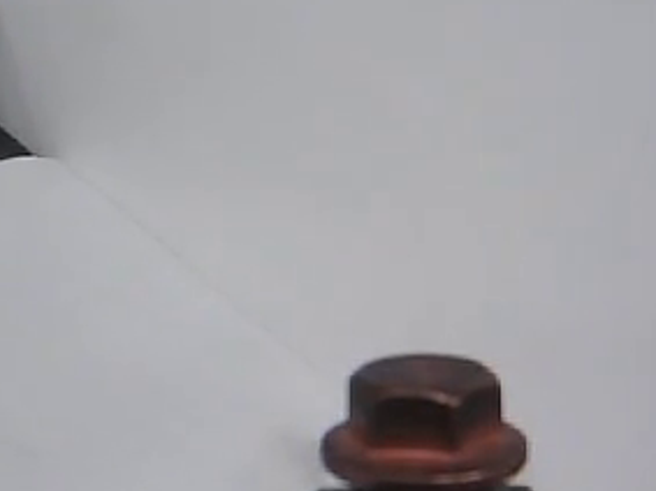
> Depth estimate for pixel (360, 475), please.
10.4 centimetres.
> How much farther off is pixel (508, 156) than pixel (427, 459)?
52.6 centimetres.
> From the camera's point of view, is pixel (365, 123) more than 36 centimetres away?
Yep.
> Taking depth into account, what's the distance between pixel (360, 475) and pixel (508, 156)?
54.0 centimetres.
